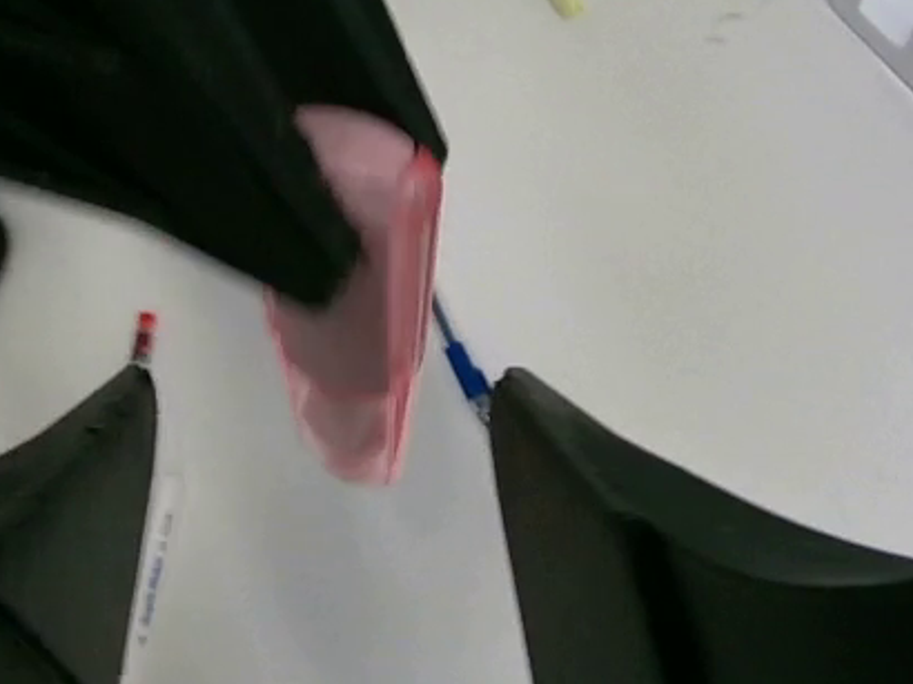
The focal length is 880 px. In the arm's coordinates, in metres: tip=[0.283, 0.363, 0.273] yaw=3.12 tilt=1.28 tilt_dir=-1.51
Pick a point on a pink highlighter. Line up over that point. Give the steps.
Pink highlighter: pixel (366, 317)
Spot straight below the gripper: (324, 385)
Gap right in the picture ≈ 0.013 m
Gap up in the picture ≈ 0.001 m
Picture right, in the arm's axes = (cos(yaw), sin(yaw)) = (cos(3.12), sin(3.12)) = (-1.000, 0.022)
Picture up, in the arm's axes = (-sin(yaw), cos(yaw)) = (-0.022, -1.000)
Move = gap right × picture right + gap up × picture up = 0.013 × (-1.000, 0.022) + 0.001 × (-0.022, -1.000) = (-0.013, -0.001) m
New position = tip + move = (0.283, 0.363) + (-0.013, -0.001) = (0.270, 0.362) m
Distance to move = √((-0.013)² + (-0.001)²) = 0.013 m
Already lined up (within 0.02 m)? 0.013 < 0.02, so yes
